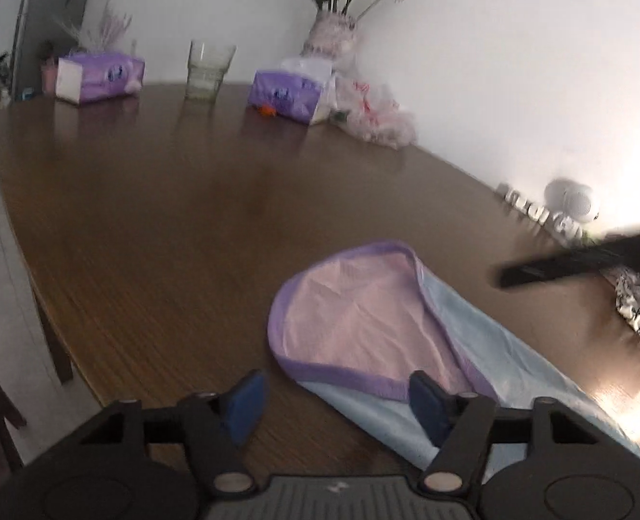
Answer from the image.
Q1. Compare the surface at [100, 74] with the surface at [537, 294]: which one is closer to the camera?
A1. surface at [537, 294]

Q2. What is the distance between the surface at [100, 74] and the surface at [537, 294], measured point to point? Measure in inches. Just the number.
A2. 27.6

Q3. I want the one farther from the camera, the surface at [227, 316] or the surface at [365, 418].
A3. surface at [227, 316]

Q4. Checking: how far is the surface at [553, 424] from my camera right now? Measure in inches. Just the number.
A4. 2.8

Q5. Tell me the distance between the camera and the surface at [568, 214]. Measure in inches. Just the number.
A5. 24.2

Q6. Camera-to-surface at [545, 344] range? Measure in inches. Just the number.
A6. 11.4

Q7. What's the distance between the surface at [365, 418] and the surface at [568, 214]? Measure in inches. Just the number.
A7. 27.1

